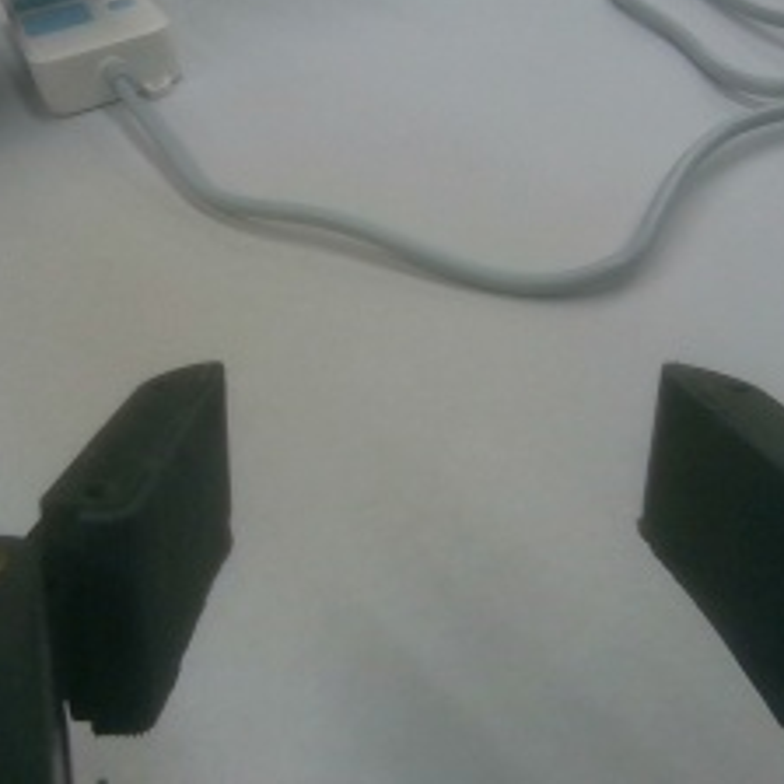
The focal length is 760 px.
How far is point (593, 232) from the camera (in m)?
0.268
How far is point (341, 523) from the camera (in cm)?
19.8
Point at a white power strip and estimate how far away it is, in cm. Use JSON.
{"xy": [89, 22], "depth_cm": 36.5}
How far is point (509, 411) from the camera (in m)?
0.217
